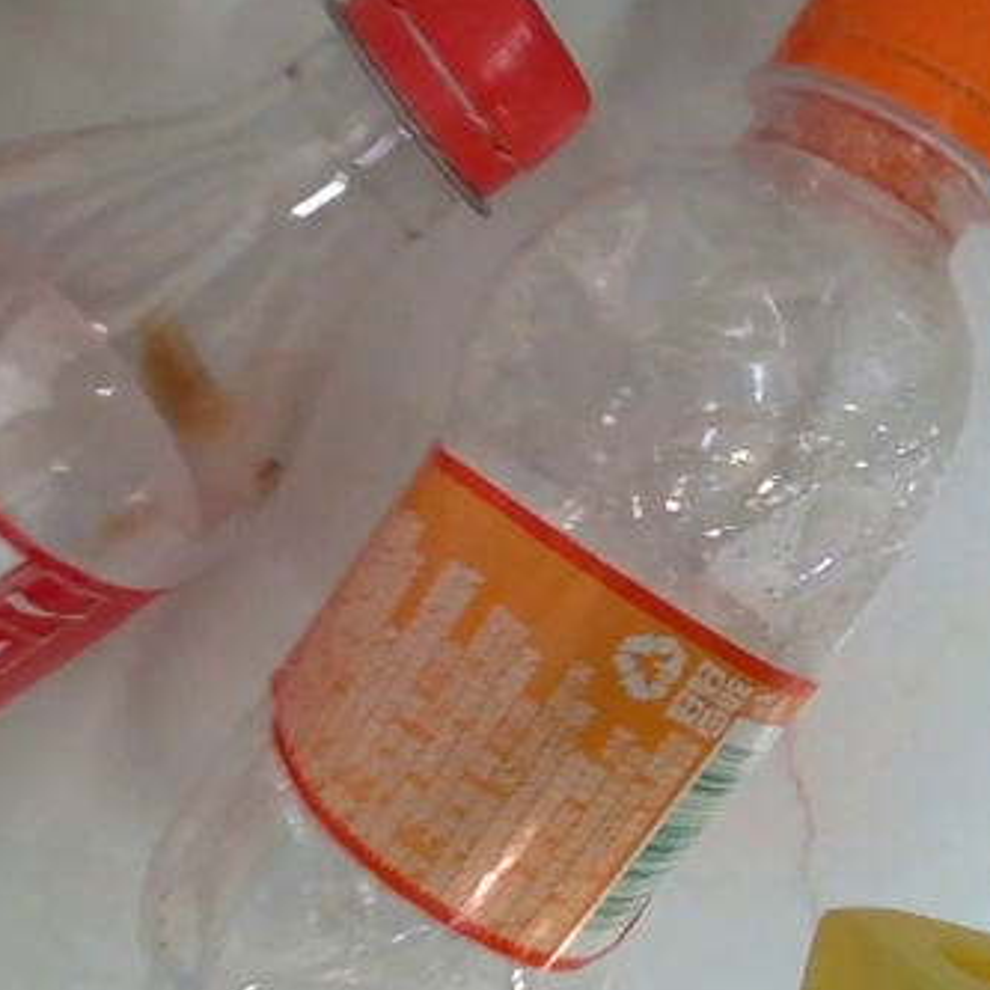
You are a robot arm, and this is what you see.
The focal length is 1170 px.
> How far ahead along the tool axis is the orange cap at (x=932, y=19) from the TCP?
2.2 inches.
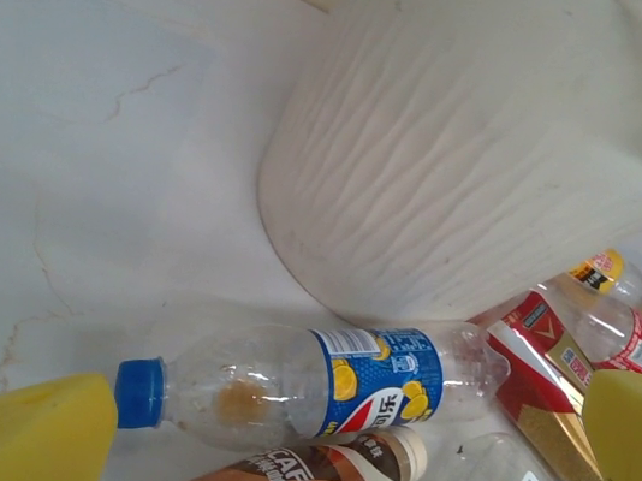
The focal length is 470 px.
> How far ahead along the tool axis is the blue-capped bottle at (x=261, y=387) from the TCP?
4.1 inches.
